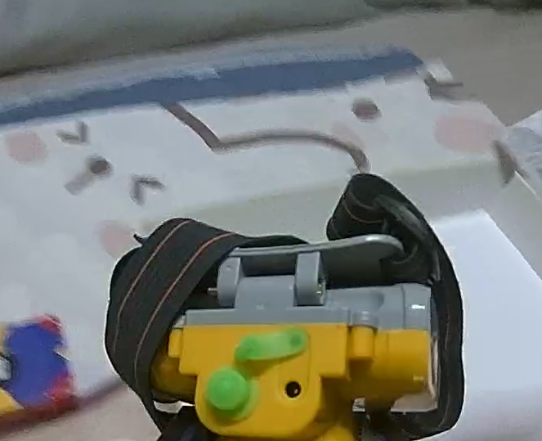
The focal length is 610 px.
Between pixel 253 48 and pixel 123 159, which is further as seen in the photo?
pixel 253 48

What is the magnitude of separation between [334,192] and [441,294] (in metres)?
0.273

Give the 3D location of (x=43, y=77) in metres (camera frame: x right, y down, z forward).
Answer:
(-0.244, -0.158, 0.618)

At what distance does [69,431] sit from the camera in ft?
1.021

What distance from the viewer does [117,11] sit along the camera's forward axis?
62.4 centimetres

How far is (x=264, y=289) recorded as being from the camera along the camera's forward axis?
0.137 metres

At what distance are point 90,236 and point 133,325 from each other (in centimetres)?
29.6

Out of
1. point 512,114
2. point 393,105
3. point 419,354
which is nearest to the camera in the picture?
point 419,354

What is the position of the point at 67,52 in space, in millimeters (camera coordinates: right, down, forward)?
(-220, -185, 623)

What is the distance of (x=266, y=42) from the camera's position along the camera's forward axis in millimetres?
686

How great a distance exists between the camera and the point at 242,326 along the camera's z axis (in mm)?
127

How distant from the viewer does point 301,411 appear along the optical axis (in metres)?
0.114

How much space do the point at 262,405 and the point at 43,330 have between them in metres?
0.266

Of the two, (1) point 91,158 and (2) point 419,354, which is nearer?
(2) point 419,354

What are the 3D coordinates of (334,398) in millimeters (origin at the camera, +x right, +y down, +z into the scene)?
(13, 36, 120)

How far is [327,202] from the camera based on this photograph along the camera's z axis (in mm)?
410

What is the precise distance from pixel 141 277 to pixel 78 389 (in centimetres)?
21.8

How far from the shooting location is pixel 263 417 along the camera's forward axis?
114 millimetres

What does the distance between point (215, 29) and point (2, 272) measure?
39.3 cm

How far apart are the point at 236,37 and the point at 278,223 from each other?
354 mm

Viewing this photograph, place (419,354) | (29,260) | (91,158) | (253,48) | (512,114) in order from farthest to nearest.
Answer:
1. (253,48)
2. (512,114)
3. (91,158)
4. (29,260)
5. (419,354)

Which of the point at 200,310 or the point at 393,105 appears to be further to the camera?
the point at 393,105

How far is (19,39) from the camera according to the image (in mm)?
595
